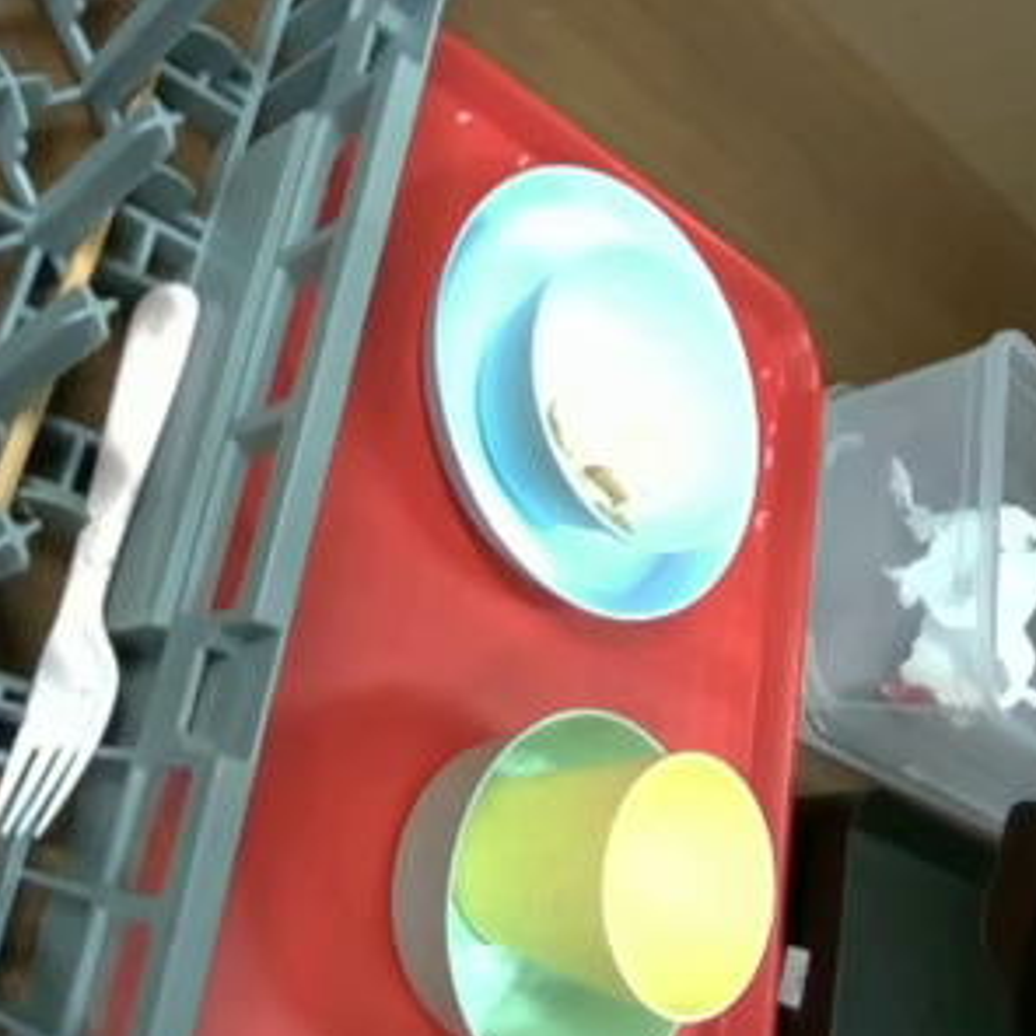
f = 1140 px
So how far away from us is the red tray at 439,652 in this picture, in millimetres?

The camera is 399mm from the red tray at 439,652.

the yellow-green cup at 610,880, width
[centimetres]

About 6.4cm, judging by the image.

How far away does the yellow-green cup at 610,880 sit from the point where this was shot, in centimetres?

31.5cm, roughly.

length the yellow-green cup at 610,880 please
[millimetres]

Looks like 98mm.

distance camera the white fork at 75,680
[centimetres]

Close to 28.5cm.

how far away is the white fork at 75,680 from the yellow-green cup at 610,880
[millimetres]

Somewhere around 155mm.

